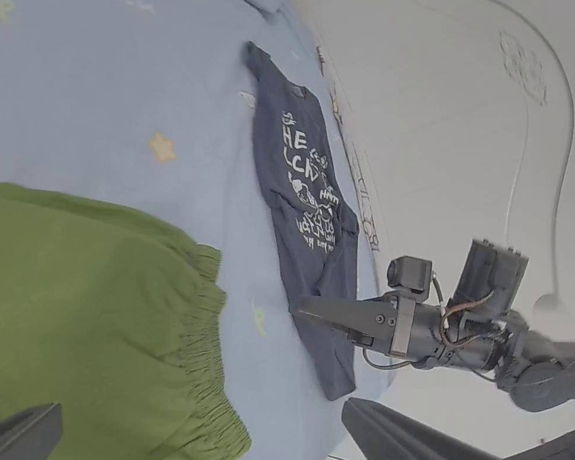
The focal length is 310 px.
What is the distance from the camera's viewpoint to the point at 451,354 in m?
0.274

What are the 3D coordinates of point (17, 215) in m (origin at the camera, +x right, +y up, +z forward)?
(-0.165, 0.013, 0.141)

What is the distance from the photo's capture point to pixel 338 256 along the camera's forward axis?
1.974ft

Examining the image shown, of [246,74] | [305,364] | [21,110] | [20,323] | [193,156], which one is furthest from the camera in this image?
[246,74]

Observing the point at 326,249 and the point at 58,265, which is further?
the point at 326,249

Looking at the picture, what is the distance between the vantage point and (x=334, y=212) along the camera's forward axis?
0.643 metres

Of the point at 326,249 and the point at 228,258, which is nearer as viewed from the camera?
the point at 228,258

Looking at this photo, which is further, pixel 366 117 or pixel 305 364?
pixel 366 117

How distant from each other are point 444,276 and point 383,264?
0.165 metres

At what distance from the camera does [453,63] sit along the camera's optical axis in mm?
790

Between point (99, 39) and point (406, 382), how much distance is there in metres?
0.955

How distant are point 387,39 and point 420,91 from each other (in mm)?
215

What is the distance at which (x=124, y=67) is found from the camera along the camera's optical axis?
0.291m

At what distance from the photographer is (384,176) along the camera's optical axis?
0.882 meters

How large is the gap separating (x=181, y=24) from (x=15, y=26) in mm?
274

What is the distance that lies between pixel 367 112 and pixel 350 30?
327mm

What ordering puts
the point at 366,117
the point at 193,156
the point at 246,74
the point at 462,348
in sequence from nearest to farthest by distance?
the point at 462,348, the point at 193,156, the point at 246,74, the point at 366,117

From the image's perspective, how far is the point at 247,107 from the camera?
0.492 meters

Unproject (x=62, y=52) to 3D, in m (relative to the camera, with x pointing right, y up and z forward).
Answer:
(-0.208, 0.186, 0.226)

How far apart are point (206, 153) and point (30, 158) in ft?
0.705

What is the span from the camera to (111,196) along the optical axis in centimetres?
23.9

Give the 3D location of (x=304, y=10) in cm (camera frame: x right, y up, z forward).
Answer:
(10.6, 83.9, 106.7)

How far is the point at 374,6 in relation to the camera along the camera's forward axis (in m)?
0.922
